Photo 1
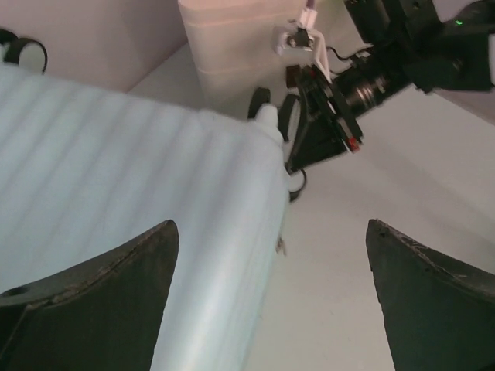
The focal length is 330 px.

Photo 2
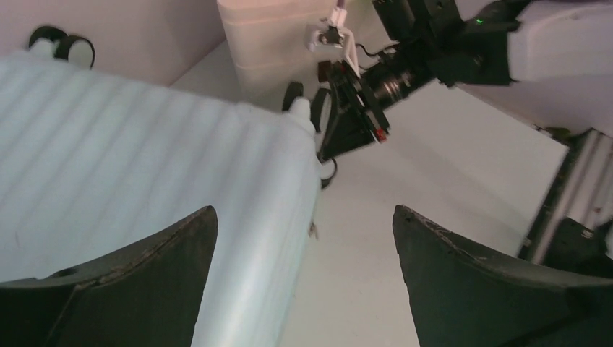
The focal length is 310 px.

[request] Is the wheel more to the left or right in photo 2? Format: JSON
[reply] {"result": "left"}
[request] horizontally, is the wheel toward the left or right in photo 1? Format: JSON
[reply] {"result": "left"}
